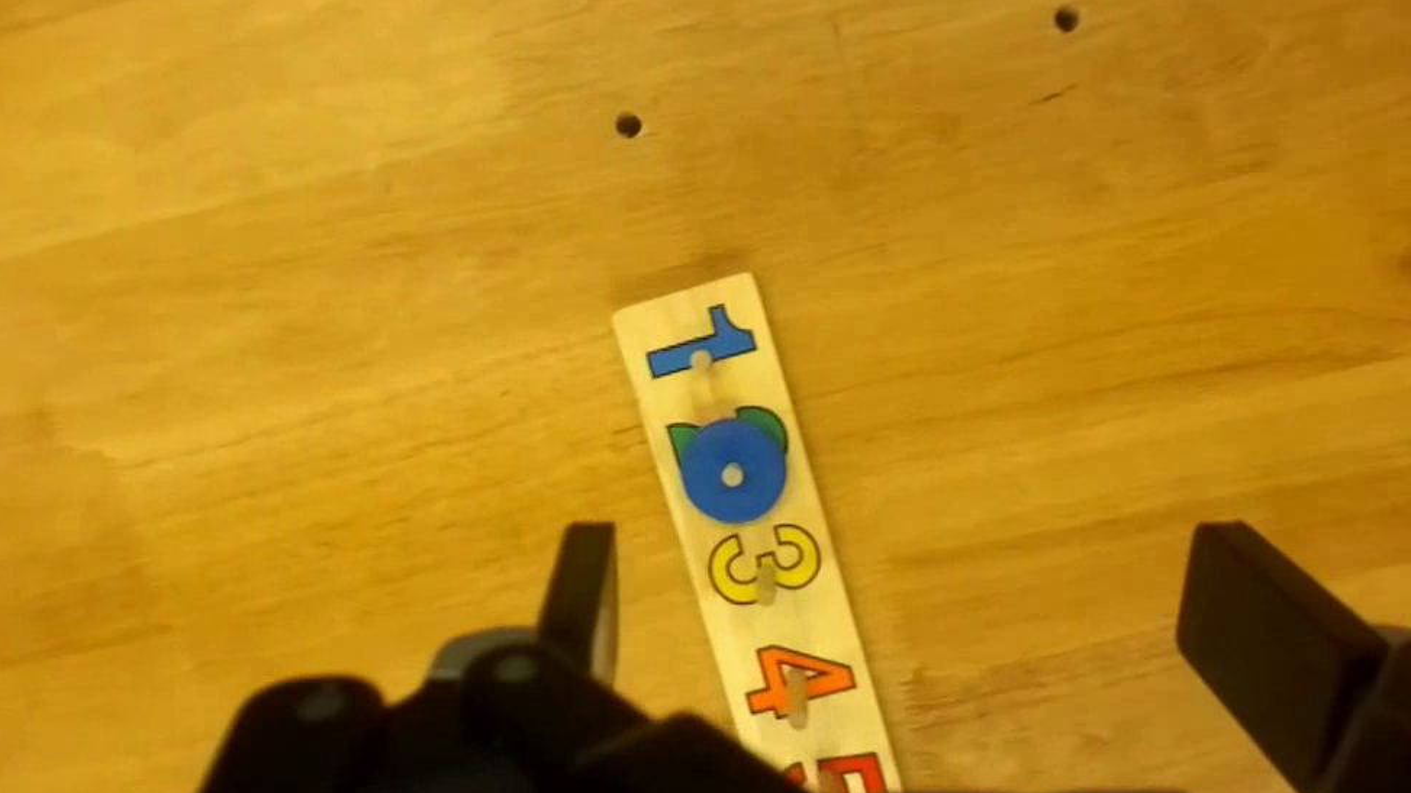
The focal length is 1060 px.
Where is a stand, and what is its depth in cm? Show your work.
Pixel: (778, 625)
Opposite edges: (688, 572), (829, 530)
Apparent size = sqrt((829 - 688)^2 + (572 - 530)^2) = 147 px
Real size: about 5.5 cm
Depth = focal length * real size / apparent size = 1060 * 5.5 / 147 = 39.7 cm
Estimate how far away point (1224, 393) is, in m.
0.38
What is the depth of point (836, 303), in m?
0.38
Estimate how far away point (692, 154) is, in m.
0.38
